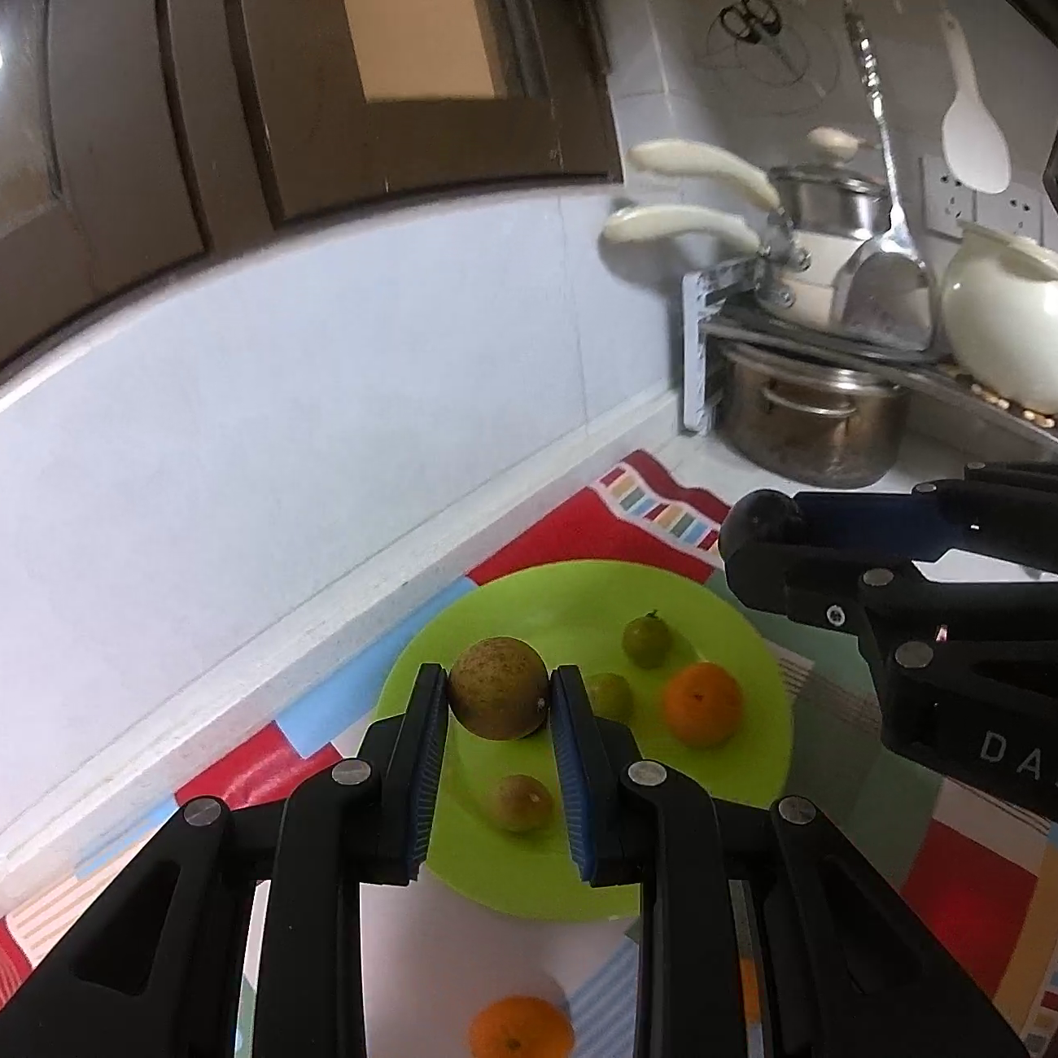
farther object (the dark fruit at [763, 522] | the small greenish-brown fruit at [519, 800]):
The small greenish-brown fruit
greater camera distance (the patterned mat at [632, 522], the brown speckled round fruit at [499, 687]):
The patterned mat
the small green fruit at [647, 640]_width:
2.8cm
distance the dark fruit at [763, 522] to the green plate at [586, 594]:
19.3cm
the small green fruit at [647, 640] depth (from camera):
25.9cm
